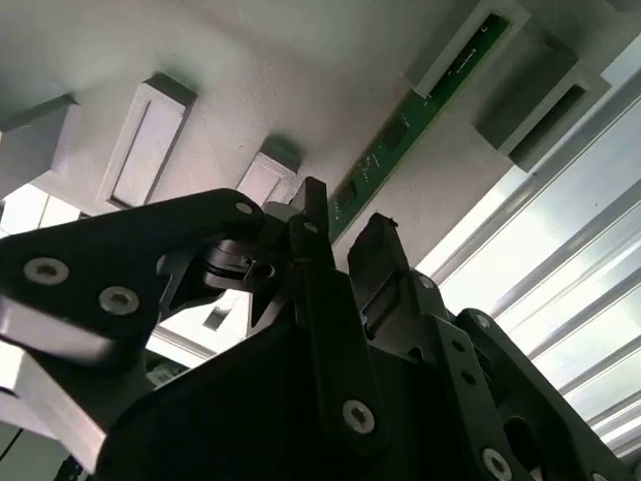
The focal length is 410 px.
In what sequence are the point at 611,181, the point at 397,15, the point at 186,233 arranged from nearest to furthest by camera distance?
the point at 186,233 < the point at 397,15 < the point at 611,181

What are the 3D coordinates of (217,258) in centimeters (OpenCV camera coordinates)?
(-2.7, 0.5, 10.5)

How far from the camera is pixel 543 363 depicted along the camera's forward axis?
9.32 inches

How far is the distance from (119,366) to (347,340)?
0.04m

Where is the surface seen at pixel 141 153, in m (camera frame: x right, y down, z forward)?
(-0.069, -0.034, 0.158)

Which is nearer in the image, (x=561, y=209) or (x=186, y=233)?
(x=186, y=233)

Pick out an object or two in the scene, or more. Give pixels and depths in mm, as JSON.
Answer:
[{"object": "grey plate", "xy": [246, 77], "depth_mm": 150}]

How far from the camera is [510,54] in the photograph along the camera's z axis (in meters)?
0.14

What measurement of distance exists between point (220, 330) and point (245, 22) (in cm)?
16.0

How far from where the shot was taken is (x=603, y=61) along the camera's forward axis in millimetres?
145

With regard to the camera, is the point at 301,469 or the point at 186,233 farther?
the point at 186,233

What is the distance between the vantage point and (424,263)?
0.20 meters

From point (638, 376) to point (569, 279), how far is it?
0.09 m

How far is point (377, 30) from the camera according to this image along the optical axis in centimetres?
14.2

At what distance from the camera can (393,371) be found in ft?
0.28

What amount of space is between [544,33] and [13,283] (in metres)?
0.17

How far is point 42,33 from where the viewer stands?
144mm

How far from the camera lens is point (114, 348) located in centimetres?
6.4
